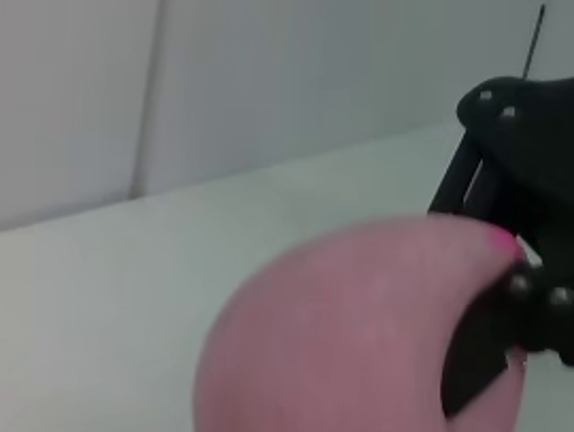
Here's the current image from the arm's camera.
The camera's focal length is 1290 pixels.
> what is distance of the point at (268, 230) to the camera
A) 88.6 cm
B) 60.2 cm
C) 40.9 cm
B
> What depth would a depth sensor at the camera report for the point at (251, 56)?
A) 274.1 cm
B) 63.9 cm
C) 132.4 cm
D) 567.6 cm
B
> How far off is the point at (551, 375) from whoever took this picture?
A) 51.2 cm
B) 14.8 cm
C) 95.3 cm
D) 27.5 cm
A
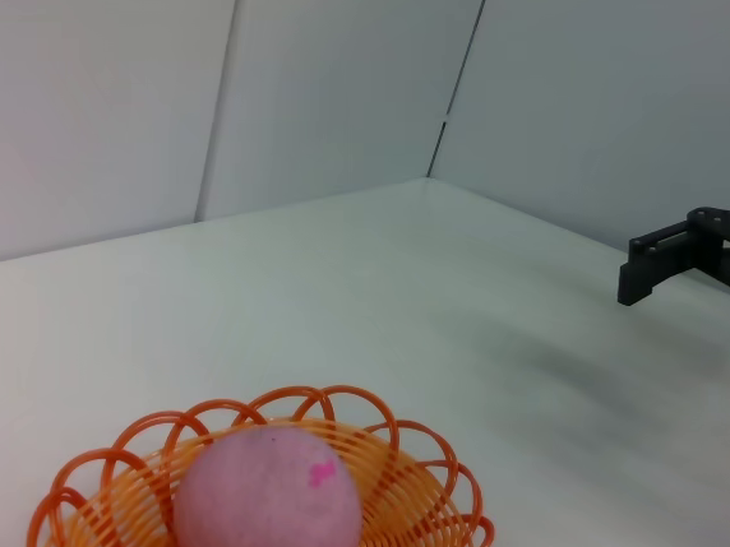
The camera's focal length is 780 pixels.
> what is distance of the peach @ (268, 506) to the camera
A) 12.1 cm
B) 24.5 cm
B
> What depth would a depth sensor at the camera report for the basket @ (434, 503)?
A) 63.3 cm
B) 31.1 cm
B
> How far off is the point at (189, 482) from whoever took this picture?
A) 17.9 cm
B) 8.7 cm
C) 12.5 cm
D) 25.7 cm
D
